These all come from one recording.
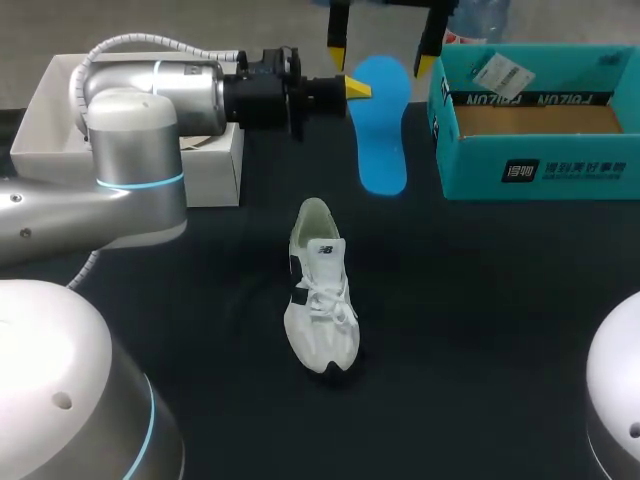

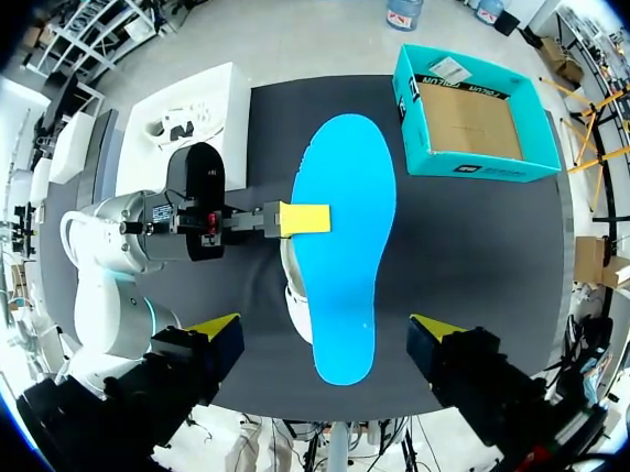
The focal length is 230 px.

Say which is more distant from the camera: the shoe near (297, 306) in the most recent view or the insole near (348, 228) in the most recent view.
The shoe.

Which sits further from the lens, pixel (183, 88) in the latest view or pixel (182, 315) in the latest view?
Pixel (182, 315) in the latest view.

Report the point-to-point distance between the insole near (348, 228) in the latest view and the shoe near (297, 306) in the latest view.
Approximately 32.4 cm.

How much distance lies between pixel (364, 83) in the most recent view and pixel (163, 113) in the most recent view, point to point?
Approximately 55.5 cm.

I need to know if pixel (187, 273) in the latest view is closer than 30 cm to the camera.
No.

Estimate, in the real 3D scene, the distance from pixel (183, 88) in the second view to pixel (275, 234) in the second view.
Approximately 58.7 cm.

